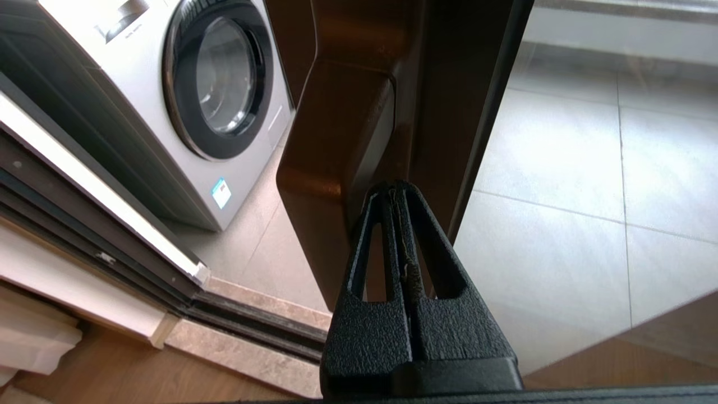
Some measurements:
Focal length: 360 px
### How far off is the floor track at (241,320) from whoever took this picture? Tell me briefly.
Looks like 1154 mm.

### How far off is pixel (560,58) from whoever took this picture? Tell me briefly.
Looks like 1485 mm.

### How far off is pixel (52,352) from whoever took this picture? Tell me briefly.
Looks like 1028 mm.

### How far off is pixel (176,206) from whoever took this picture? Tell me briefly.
Looks like 1217 mm.

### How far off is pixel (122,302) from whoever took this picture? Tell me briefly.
Looks like 944 mm.

